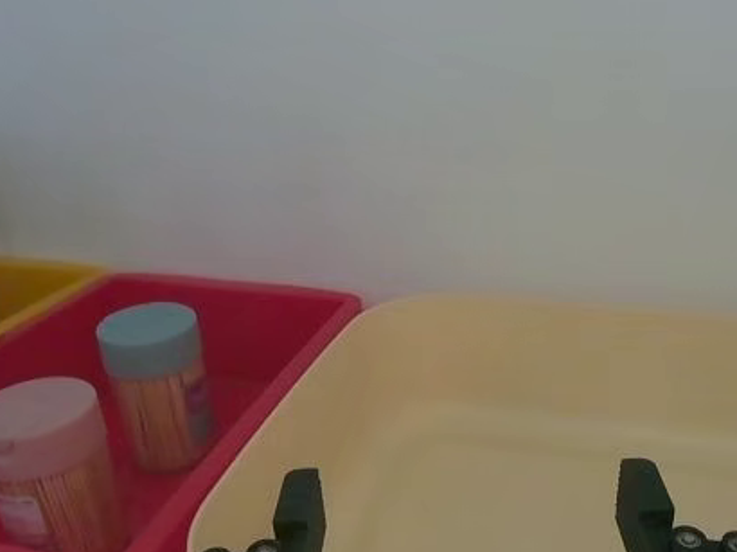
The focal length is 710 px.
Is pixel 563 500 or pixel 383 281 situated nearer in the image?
pixel 563 500

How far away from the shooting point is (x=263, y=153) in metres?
0.427

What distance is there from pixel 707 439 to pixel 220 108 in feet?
1.095

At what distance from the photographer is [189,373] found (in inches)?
14.61

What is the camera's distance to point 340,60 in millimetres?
391

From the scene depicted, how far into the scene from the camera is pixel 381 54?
15.10 inches

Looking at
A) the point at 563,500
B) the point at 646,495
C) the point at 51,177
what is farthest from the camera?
the point at 51,177

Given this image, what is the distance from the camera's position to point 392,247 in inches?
16.73

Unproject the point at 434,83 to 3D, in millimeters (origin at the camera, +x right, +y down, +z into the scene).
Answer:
(35, -101, 381)

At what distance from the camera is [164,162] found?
1.475ft

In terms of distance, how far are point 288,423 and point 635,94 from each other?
233mm

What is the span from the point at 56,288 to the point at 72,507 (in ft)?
0.746

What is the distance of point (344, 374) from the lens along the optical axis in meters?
0.363

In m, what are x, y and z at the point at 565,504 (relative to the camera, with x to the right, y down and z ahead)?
(0.100, 0.116, 0.346)

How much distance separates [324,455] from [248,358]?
13.4 centimetres

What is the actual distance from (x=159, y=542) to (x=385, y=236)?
23.1cm

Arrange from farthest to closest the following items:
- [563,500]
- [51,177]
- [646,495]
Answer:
[51,177], [563,500], [646,495]

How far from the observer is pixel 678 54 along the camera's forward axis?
339 millimetres

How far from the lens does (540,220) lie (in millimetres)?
392

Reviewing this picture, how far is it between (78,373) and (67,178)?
0.128 meters

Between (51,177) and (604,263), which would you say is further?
(51,177)

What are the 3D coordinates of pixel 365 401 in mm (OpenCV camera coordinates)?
(-1, 70, 391)

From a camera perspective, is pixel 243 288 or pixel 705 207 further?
pixel 243 288
